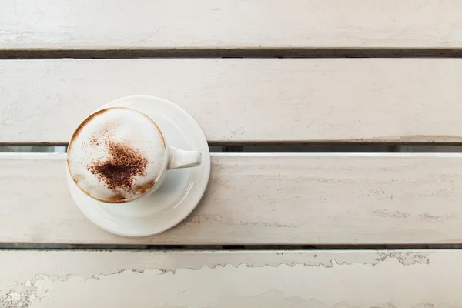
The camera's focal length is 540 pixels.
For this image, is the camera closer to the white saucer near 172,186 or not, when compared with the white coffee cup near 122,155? No
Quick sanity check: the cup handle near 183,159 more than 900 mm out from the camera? No
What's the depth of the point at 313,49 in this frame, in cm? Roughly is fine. 58 cm
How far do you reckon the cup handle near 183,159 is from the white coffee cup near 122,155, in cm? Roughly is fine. 6 cm
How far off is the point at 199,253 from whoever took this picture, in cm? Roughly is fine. 56 cm
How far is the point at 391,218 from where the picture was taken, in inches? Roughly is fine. 22 in
